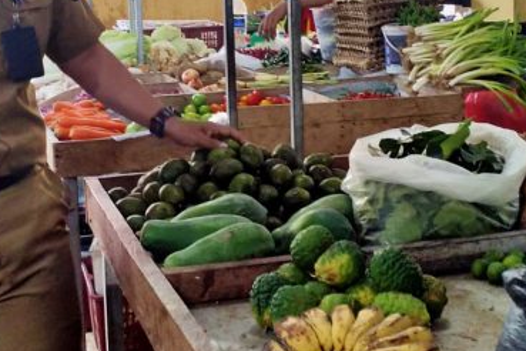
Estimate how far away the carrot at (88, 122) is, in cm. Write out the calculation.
Endpoints: (59, 120), (126, 128)
True size ≈ 32.3 cm
Size in pixels = √((126 − 59)² + (128 − 120)²) = 67 px
Focal length ≈ 920 px
Distance from the camera = focal length × true size / size in pixels = 920 × 32.3 / 67 = 443.5 cm
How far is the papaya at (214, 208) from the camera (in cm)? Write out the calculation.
Endpoints: (176, 215), (267, 220)
True size ≈ 24.7 cm
Size in pixels = √((267 − 176)² + (220 − 215)²) = 91 px
Distance from the camera = focal length × true size / size in pixels = 920 × 24.7 / 91 = 249.7 cm
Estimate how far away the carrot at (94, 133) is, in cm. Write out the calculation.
Endpoints: (69, 133), (120, 133)
True size ≈ 23.3 cm
Size in pixels = 120 − 69 = 51 px
Distance from the camera = focal length × true size / size in pixels = 920 × 23.3 / 51 = 420.3 cm
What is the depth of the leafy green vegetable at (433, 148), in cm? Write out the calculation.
Endpoints: (377, 142), (504, 165)
True size ≈ 33.7 cm
Size in pixels = √((504 − 377)² + (165 − 142)²) = 129 px
Distance from the camera = focal length × true size / size in pixels = 920 × 33.7 / 129 = 240.3 cm
